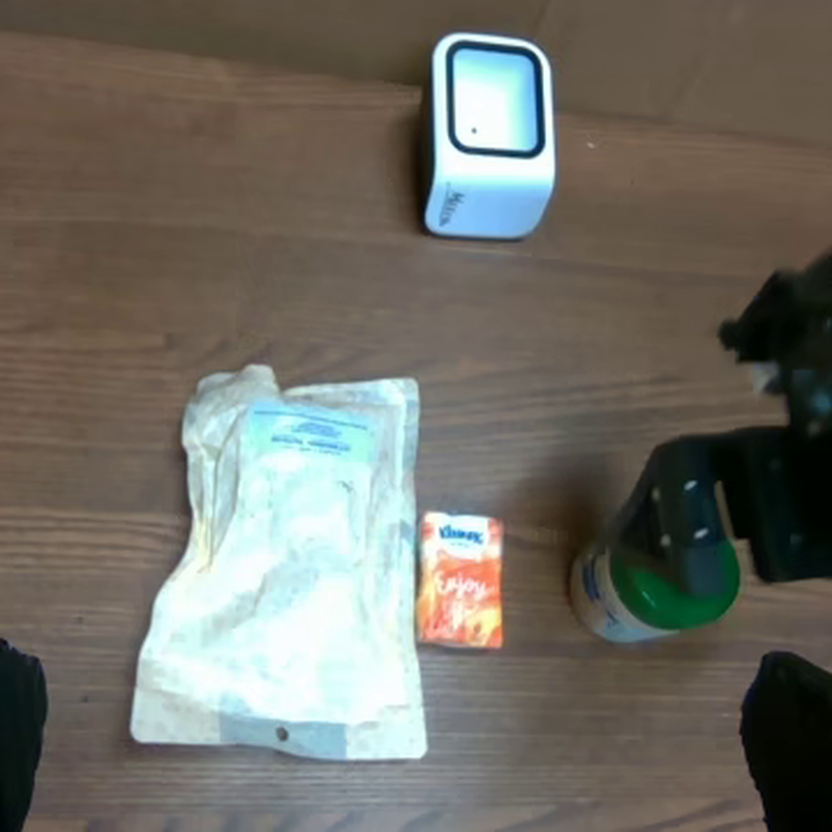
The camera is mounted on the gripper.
Suppose this photo were printed on window glass so it reads correctly from indoors. Seen from indoors, is the packet @ 458,611 to the right or left of the pale pouch @ 278,666?
1. right
2. left
1
If the photo is flipped horizontally, on which side of the pale pouch @ 278,666 would the packet @ 458,611 appear: left or right?
1. right
2. left
2
